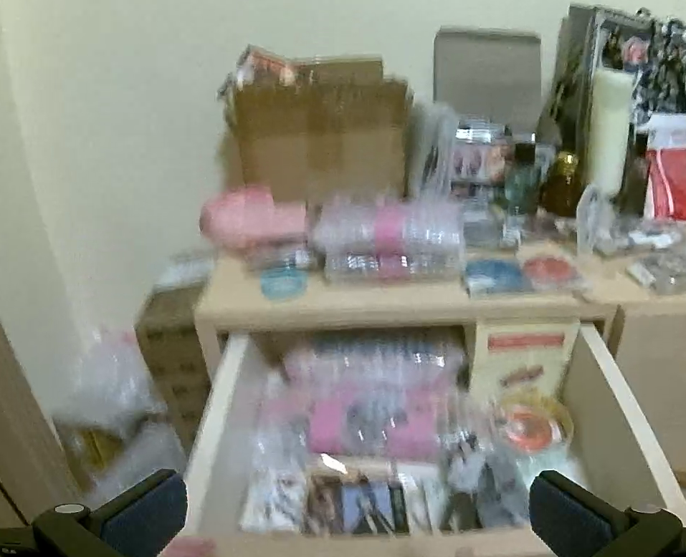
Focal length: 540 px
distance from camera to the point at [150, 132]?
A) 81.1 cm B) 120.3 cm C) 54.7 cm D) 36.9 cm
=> A) 81.1 cm
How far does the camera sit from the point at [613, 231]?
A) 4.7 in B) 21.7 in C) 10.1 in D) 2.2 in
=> B) 21.7 in
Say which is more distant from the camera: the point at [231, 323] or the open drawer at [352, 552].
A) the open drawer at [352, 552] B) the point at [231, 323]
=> B) the point at [231, 323]
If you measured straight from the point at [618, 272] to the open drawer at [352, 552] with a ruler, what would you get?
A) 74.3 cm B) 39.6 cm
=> B) 39.6 cm
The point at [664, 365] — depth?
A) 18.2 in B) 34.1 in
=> A) 18.2 in
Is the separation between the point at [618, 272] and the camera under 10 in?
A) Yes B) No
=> B) No
